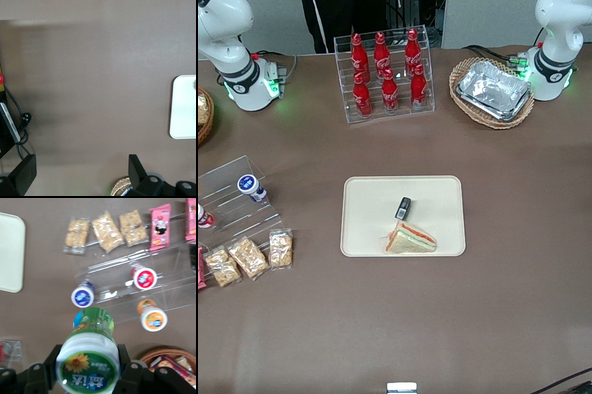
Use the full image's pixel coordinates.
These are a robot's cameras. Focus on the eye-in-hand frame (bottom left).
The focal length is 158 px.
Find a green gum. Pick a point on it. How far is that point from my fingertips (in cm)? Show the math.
Where the fingertips would meet: at (91, 350), depth ≈ 15.5 cm
Green gum: at (90, 354), depth ≈ 12.1 cm
Forward = object depth - fingertip depth = 12.1 - 15.5 = -3.4 cm
Right of the fingertips ≈ 0.1 cm
Down from the fingertips ≈ -0.8 cm
Total distance = √(forward² + right² + down²) = √((-3.4)² + 0.1² + (-0.8)²) = 3.5 cm
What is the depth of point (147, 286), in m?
0.401
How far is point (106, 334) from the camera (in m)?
0.141
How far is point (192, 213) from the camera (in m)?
0.436
